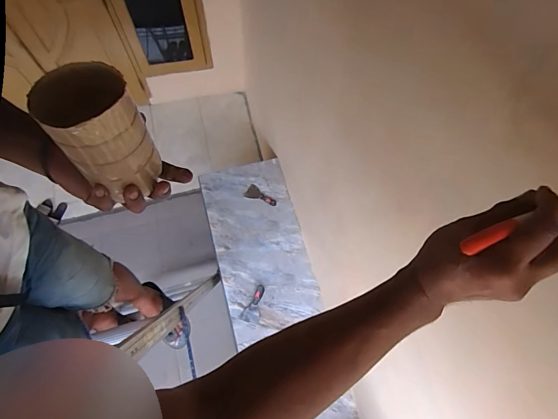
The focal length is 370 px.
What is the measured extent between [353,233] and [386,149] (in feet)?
1.67

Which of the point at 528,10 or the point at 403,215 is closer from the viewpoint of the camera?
the point at 528,10

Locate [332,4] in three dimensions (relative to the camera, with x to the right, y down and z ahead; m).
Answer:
(0.279, -1.065, 1.932)

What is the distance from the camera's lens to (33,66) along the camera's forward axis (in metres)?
2.08

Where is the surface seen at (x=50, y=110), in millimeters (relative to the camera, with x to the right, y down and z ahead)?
(-221, -95, 360)

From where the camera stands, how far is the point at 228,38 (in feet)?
7.73

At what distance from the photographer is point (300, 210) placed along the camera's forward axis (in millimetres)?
2261

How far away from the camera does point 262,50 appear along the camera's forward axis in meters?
2.36

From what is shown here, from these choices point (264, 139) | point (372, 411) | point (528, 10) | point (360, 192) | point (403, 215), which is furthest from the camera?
point (264, 139)

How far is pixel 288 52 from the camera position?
2.29 m

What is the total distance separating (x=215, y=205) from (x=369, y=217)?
836 mm

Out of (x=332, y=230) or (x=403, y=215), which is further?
(x=332, y=230)

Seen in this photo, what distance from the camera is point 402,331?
35.3 cm

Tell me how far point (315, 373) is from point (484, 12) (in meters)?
0.56

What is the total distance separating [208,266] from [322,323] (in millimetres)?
1991

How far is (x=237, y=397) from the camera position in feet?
1.07

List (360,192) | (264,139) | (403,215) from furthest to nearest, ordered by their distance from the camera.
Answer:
(264,139) > (360,192) > (403,215)

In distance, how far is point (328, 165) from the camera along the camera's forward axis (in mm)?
2308

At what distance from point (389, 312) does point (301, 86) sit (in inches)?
87.33

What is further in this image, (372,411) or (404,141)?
(404,141)

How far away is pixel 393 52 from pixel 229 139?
134.4cm

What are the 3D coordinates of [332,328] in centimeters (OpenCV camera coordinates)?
(5.1, 11.4, 35.7)

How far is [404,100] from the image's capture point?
1976 mm
